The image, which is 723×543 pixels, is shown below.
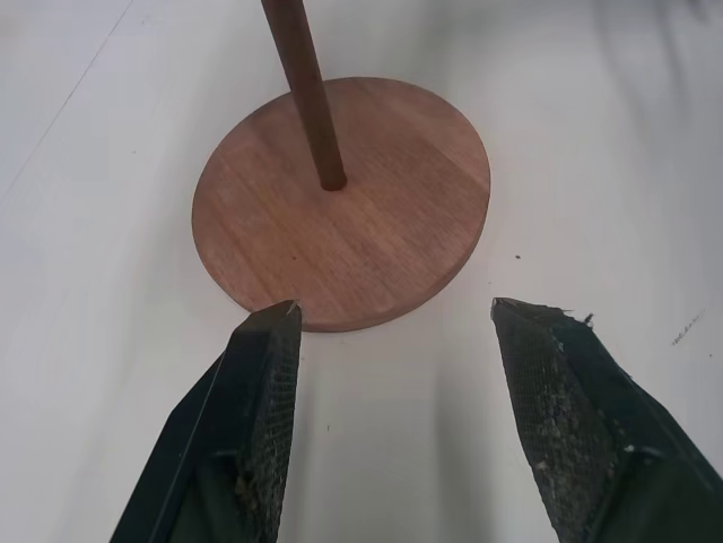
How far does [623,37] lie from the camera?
0.229 meters

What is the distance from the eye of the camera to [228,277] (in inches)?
7.48

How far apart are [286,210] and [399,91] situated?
0.286 ft

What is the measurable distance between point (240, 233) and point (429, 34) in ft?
0.535

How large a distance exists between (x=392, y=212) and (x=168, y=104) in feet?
0.558

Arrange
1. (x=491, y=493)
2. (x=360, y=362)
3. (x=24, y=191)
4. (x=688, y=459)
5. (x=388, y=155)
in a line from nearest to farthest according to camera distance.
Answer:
(x=688, y=459) < (x=491, y=493) < (x=360, y=362) < (x=388, y=155) < (x=24, y=191)

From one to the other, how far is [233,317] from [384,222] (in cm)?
7.8

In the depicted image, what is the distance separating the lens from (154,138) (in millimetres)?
257

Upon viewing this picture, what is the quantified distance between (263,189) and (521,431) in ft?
0.526

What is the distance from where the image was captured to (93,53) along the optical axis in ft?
1.031

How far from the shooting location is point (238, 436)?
0.062m

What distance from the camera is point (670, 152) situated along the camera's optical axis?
0.194 meters

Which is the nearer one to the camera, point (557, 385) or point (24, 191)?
point (557, 385)

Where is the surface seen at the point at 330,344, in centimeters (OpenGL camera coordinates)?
(-1.2, -2.9, -18.0)

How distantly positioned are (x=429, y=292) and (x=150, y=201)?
0.157m

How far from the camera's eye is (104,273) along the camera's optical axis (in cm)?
21.7

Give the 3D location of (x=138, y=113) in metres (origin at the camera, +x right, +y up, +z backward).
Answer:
(-0.137, 0.098, -0.271)

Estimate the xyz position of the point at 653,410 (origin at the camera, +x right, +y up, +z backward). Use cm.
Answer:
(4.1, -1.9, -6.2)

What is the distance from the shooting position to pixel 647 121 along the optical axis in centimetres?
20.4

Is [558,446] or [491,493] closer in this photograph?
[558,446]

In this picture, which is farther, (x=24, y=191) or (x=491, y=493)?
(x=24, y=191)

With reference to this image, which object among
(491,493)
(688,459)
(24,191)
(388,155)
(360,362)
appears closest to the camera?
(688,459)

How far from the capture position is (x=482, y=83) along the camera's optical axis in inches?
9.12
